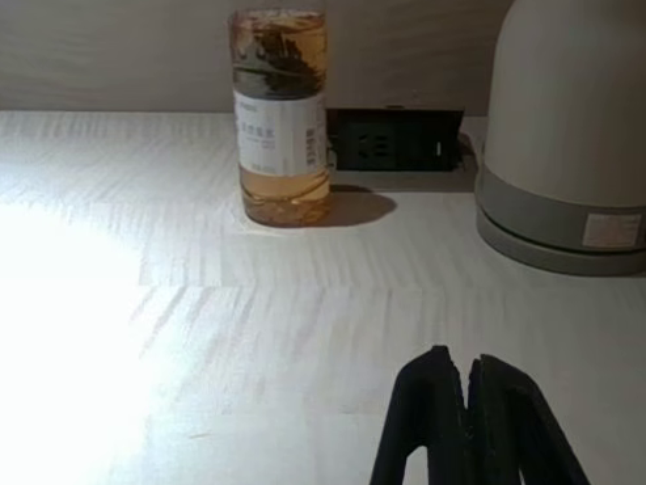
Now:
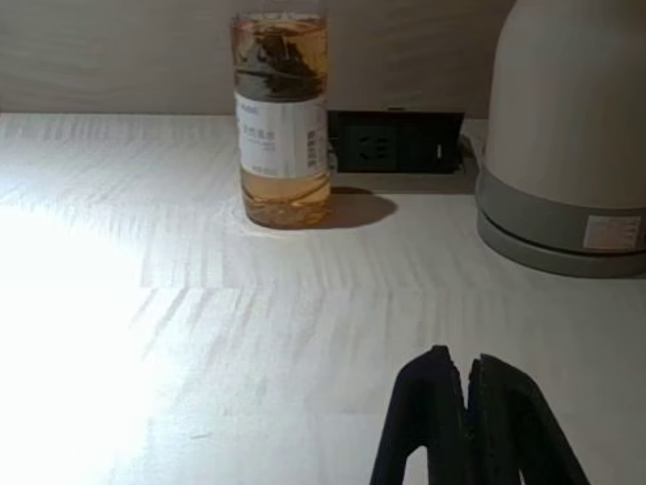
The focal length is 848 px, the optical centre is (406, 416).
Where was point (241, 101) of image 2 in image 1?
[240, 99]
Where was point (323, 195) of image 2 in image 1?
[322, 193]
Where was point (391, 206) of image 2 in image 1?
[390, 204]
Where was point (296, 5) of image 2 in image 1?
[295, 3]
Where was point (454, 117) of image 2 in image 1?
[453, 115]
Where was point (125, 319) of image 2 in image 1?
[123, 317]
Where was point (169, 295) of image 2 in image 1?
[168, 293]
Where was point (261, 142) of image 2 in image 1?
[260, 140]
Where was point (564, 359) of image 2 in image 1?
[563, 358]
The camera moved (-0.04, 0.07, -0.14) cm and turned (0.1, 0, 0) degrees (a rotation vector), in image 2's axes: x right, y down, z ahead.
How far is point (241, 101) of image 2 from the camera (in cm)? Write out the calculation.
Same point in image 1: (240, 99)
Lens distortion: small
Corrected for the turn = (240, 99) rotated by (-0.1, 0, 0) degrees = (240, 101)
Parallax in x = 240 - 241 = -1 px, too small to triangulate
Estimated depth ≈ 55.6 cm
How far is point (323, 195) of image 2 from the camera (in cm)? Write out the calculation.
Same point in image 1: (322, 193)
Lens distortion: small
Corrected for the turn = (322, 193) rotated by (-0.1, 0, 0) degrees = (322, 195)
Parallax in x = 322 - 323 = -1 px, too small to triangulate
Estimated depth ≈ 60.1 cm
